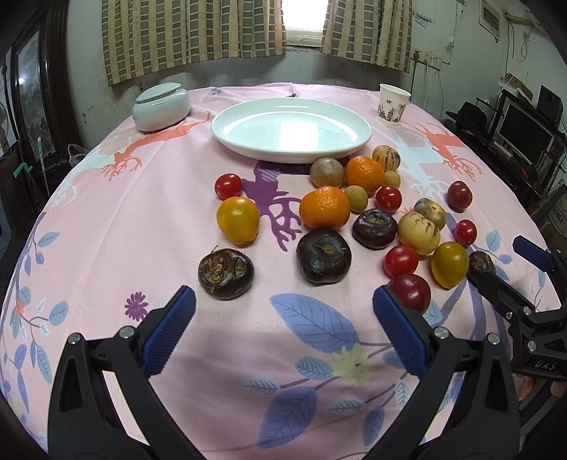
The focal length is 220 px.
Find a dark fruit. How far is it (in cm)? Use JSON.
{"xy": [323, 253], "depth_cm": 16.4}
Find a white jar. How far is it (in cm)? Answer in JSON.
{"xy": [162, 106], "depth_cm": 34.4}
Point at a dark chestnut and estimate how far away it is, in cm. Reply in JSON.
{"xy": [375, 229], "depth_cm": 18.3}
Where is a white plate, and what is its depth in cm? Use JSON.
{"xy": [280, 130], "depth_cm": 34.1}
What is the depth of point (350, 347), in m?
0.132
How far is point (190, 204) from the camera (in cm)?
22.6
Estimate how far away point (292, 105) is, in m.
0.398
